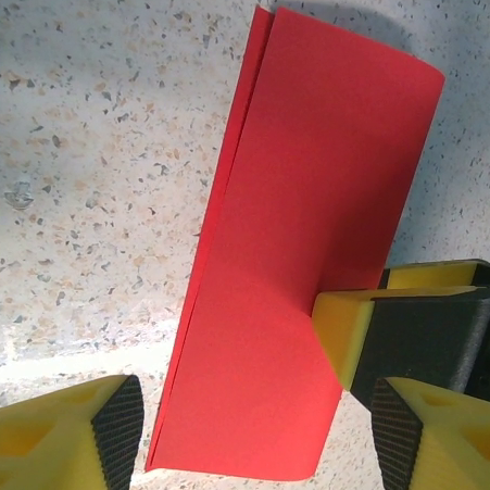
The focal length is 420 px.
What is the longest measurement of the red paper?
around 20.6 cm
